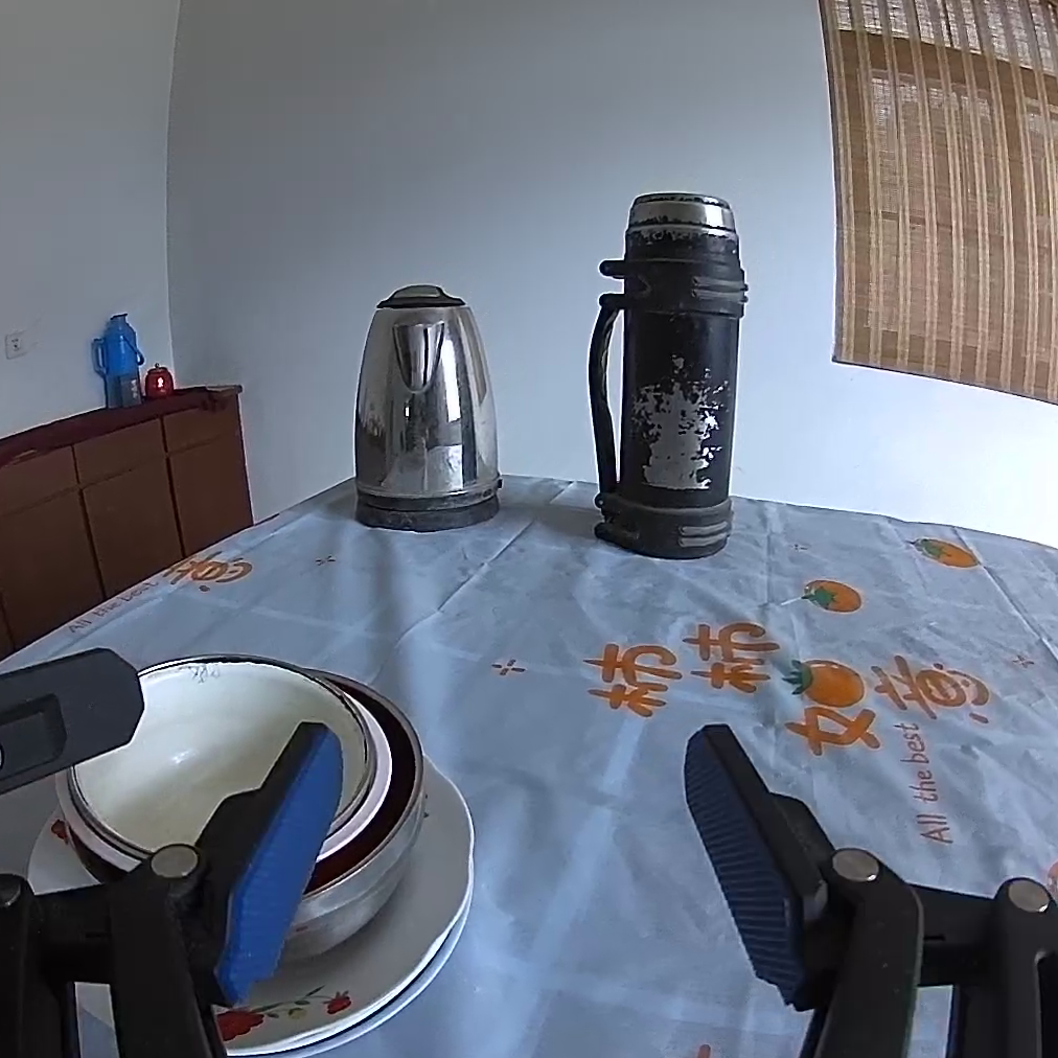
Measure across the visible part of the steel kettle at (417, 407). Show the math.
Real size ≈ 14.5 cm
Opposite edges: (357, 410), (494, 405)
Size in the image = √((494 - 357)² + (410 - 405)²) = 137 px
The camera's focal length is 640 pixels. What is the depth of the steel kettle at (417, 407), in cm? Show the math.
Distance from the camera = focal length · real size / size in the image = 640 · 14.5 / 137 = 67.7 cm
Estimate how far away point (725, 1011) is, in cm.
18.1
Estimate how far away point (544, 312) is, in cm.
181.9
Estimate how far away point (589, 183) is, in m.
1.615
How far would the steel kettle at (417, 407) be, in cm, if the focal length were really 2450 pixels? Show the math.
Distance from the camera = focal length · real size / size in the image = 2450 · 14.5 / 137 = 259.3 cm
